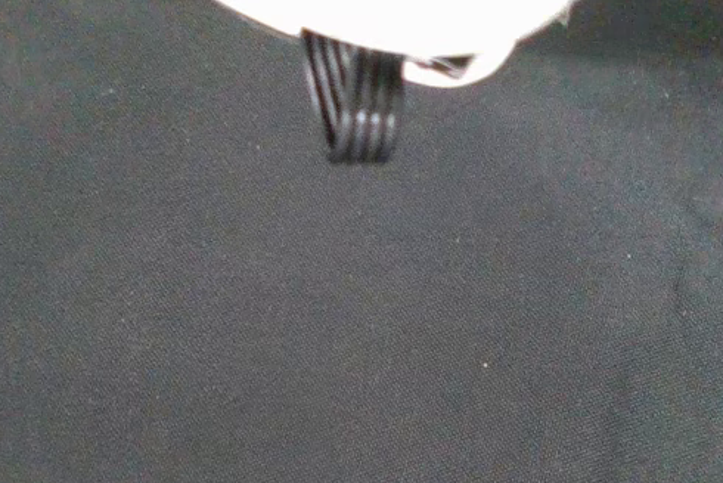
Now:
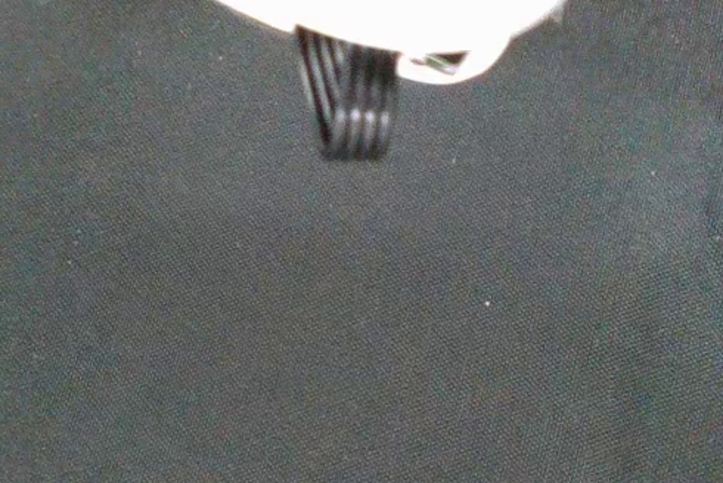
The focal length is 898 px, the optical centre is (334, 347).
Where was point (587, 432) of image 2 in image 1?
[571, 479]
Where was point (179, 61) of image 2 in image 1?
[221, 149]
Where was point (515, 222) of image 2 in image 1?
[510, 295]
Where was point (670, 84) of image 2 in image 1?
[645, 180]
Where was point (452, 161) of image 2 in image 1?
[456, 241]
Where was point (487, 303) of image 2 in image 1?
[485, 365]
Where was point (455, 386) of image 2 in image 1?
[456, 436]
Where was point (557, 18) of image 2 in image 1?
[548, 121]
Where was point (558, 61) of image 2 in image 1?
[549, 157]
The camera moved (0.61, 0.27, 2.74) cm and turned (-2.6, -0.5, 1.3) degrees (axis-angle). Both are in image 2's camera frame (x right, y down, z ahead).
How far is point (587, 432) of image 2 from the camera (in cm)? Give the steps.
Match in image 1: (571, 479)
Lens distortion: small
Without the rotation = (571, 479) rotated by (2.6, 0.5, -1.3) degrees = (581, 432)
Shift in x = 581 - 587 = -6 px, too small to triangulate
Depth ≈ 18.1 cm
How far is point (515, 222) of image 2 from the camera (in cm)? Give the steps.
Match in image 1: (510, 295)
Lens distortion: small
Without the rotation = (510, 295) rotated by (2.6, 0.5, -1.3) degrees = (517, 250)
Shift in y = 250 - 222 = 28 px
Pixels from centre = 250 - 347 = -97 px
Depth = (focal length · move down - pixels from centre · move ahead) / shift = (898 · 0.27 - (-97) · 2.74) / 28 = (242.46 - (-265.78)) / 28 = 508.24 / 28 = 18.2 cm
